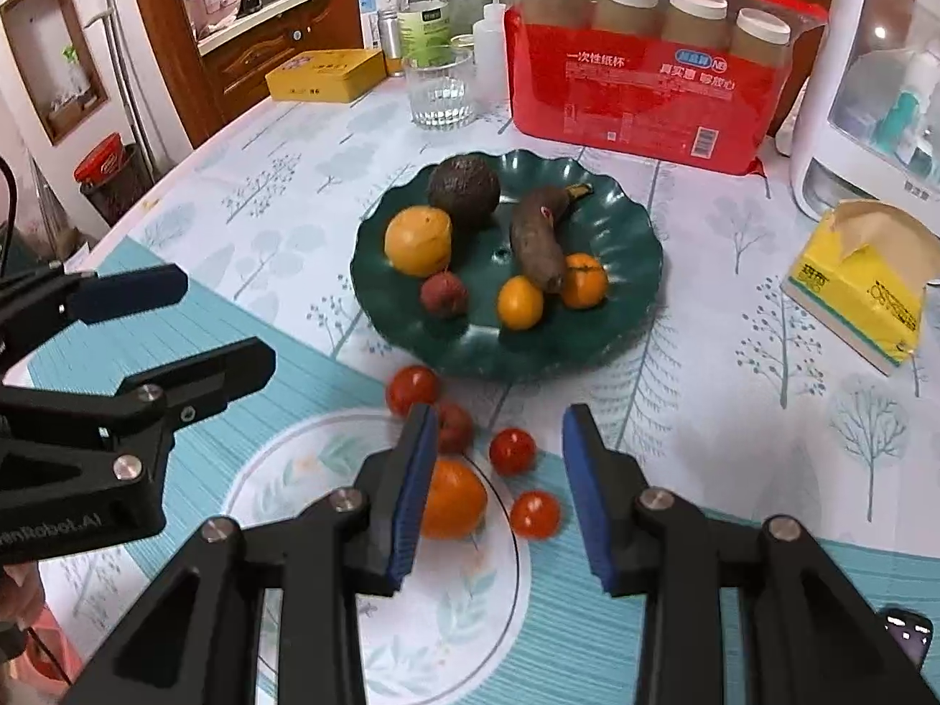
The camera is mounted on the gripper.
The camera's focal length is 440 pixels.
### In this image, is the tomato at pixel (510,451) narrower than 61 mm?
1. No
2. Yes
2. Yes

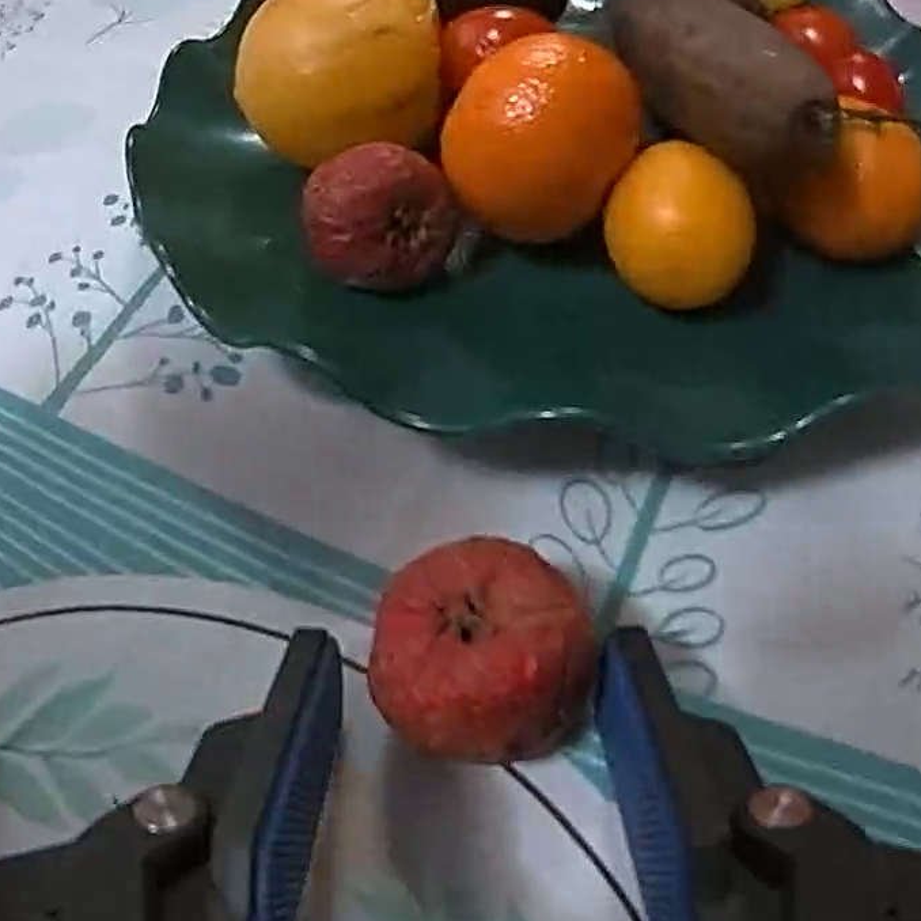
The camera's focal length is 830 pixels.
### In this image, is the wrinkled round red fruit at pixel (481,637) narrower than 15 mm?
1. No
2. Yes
1. No

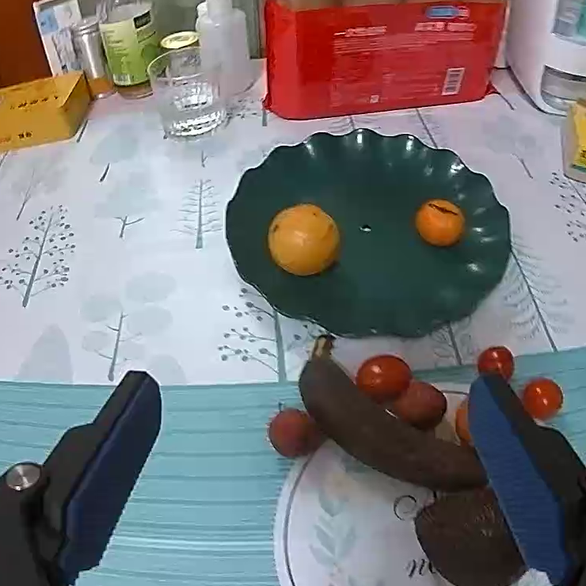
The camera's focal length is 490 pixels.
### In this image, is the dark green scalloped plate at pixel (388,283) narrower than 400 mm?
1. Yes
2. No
1. Yes

